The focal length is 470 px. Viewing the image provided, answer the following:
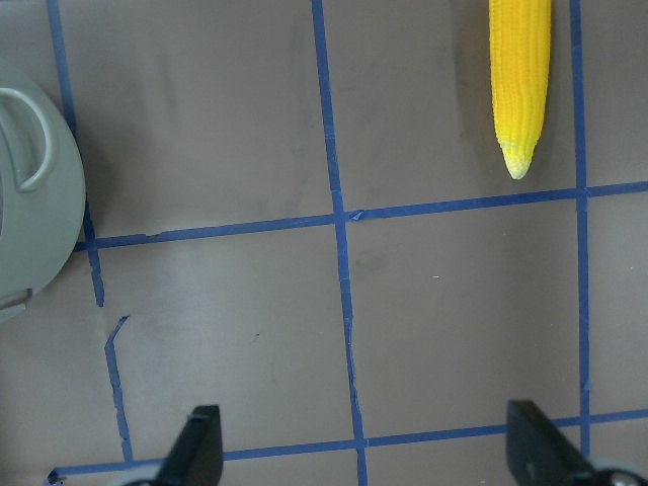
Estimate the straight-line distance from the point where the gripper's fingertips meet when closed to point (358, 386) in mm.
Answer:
340

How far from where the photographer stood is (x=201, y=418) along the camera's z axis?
0.14 meters

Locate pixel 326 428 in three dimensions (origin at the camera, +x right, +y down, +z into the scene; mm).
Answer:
(1, 194, 495)

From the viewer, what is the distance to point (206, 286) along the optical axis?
0.47 m

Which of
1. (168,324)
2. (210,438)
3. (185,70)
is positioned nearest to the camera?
(210,438)

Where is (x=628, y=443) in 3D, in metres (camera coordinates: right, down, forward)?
(0.324, 0.214, 0.500)

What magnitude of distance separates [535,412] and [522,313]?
0.37 m

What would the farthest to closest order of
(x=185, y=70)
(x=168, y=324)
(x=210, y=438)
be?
(x=168, y=324)
(x=185, y=70)
(x=210, y=438)

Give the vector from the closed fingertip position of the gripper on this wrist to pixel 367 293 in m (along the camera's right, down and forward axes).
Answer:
(0.030, -0.009, 0.312)

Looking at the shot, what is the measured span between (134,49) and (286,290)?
0.879 feet

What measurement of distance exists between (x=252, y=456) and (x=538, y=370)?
0.31 metres

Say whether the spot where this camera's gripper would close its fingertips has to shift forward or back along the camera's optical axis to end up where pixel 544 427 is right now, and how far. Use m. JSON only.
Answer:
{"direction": "back", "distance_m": 0.035}

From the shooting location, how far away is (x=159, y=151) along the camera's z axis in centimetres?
44.9

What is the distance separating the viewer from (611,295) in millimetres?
474

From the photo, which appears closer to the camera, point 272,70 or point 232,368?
point 272,70

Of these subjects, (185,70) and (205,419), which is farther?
(185,70)

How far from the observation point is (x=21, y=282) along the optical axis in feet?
1.23

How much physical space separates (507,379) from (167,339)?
1.157ft

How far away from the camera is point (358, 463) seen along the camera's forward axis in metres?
0.50

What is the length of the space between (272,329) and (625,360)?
366 millimetres

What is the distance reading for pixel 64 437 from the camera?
49.5cm

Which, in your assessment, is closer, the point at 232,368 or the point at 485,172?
the point at 485,172

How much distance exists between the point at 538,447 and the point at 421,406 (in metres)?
0.39

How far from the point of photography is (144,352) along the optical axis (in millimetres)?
481

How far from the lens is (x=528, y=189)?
0.46 metres

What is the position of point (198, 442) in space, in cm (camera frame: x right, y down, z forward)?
(-3.3, 5.2, 12.3)

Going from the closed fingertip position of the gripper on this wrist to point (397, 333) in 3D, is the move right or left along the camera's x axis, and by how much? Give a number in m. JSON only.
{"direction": "right", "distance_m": 0.061}
